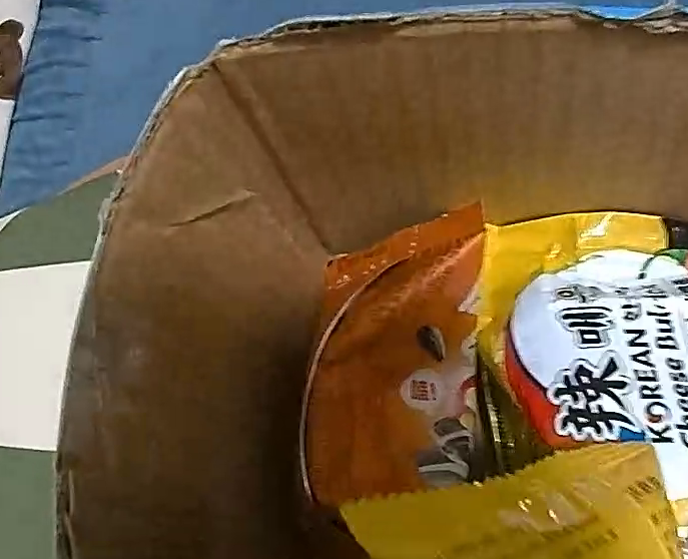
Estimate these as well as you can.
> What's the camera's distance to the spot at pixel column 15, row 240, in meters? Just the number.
0.236
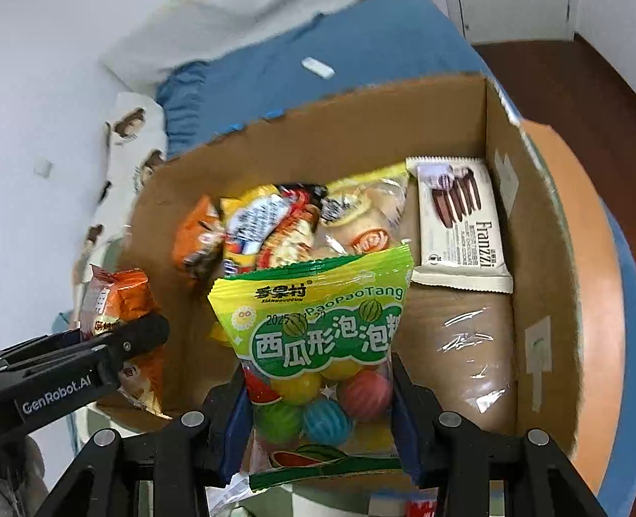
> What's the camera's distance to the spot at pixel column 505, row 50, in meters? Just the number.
1.106
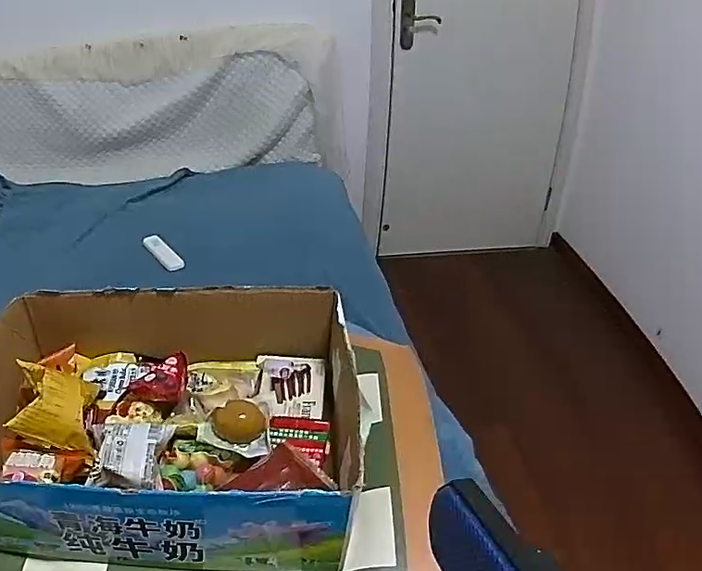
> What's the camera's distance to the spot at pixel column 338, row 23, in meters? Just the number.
1.592
